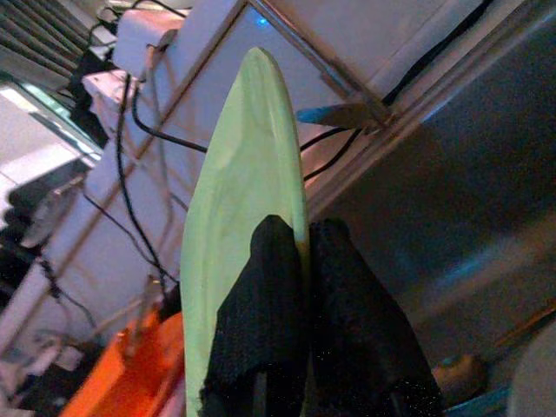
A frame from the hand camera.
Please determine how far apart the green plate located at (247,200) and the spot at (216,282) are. 2.3 inches
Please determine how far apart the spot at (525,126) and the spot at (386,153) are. 4.9 inches
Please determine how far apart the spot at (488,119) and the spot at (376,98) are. 4.4 inches
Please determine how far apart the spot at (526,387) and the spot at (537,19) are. 10.9 inches
